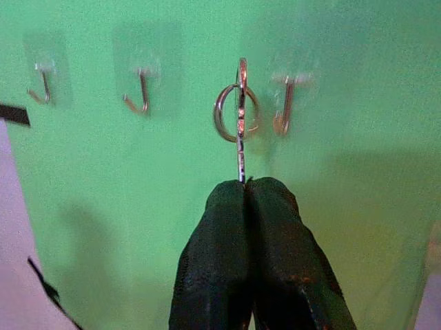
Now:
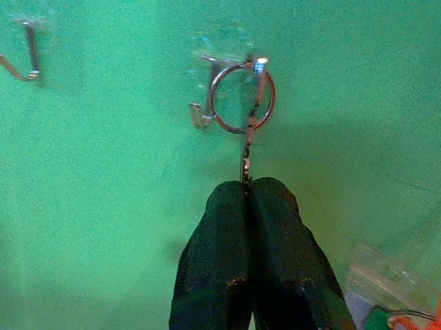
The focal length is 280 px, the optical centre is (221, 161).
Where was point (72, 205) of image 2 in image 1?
[171, 211]
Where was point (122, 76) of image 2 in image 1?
[211, 103]
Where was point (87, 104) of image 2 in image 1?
[184, 127]
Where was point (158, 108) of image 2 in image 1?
hidden
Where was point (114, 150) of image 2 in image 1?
[205, 163]
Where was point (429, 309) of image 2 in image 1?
out of view
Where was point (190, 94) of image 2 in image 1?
[268, 111]
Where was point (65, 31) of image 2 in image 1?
[167, 74]
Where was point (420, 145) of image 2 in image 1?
out of view
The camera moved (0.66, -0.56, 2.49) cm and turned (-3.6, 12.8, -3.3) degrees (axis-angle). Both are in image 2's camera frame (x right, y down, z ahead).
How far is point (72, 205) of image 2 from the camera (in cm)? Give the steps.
Same point in image 1: (171, 211)
Lens distortion: small
Corrected for the turn = (171, 211) rotated by (3.6, -12.8, 3.3) degrees = (101, 191)
Shift in x = 101 − 72 = 29 px
Pixels from centre = 101 − 221 = -120 px
Depth = (focal length × move right − pixels from centre × move ahead) ÷ shift = (280 × 0.66 − (-120) × 2.49) ÷ 29 = (184.8 − (-298.8)) ÷ 29 = 483.6 ÷ 29 = 16.7 cm
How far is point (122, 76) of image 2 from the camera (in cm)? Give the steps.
Same point in image 1: (211, 103)
Lens distortion: small
Corrected for the turn = (211, 103) rotated by (3.6, -12.8, 3.3) degrees = (150, 80)
Shift in x = 150 − 122 = 28 px
Pixels from centre = 150 − 221 = -71 px
Depth = (focal length × move right − pixels from centre × move ahead) ÷ shift = (280 × 0.66 − (-71) × 2.49) ÷ 28 = (184.8 − (-176.79)) ÷ 28 = 361.59 ÷ 28 = 12.9 cm
